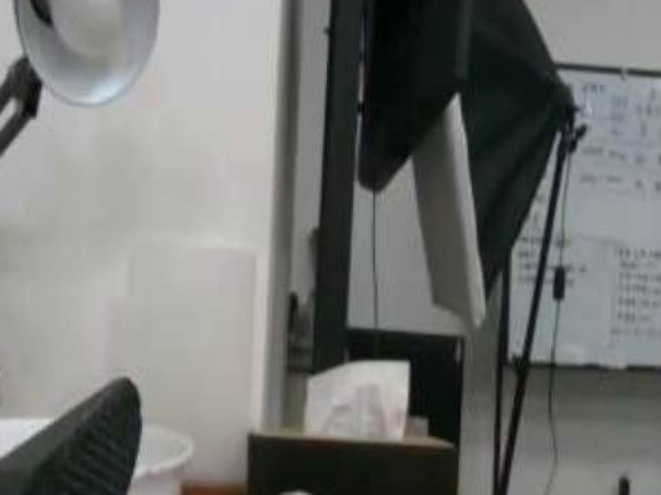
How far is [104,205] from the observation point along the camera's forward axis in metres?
0.849

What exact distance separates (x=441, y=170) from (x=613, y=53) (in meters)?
1.613

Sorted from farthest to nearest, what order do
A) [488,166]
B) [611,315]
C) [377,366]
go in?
1. [611,315]
2. [488,166]
3. [377,366]

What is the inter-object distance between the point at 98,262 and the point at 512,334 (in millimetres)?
2060

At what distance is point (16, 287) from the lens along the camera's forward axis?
84.6 centimetres

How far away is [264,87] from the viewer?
855 millimetres

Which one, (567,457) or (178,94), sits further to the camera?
(567,457)

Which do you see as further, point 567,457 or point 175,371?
point 567,457

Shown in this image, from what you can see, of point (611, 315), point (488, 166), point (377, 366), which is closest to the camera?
point (377, 366)

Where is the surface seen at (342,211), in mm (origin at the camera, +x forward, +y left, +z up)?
(999, -18, 35)

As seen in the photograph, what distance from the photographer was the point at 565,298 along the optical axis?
8.644 ft

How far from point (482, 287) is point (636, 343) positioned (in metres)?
1.573

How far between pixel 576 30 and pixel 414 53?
2044mm

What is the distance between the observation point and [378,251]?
2777 millimetres

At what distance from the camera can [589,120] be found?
266.0cm

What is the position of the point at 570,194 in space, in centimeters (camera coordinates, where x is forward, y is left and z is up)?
(265.0, -90.8, 14.7)

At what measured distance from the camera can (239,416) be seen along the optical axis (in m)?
0.817

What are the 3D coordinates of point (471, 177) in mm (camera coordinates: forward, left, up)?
(1359, -271, 96)

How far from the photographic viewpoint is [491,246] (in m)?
1.397

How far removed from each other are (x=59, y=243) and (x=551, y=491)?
2.520 m

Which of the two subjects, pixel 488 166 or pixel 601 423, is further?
pixel 601 423

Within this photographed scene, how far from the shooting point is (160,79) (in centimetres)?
85.5

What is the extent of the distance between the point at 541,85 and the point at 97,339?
100.5 cm
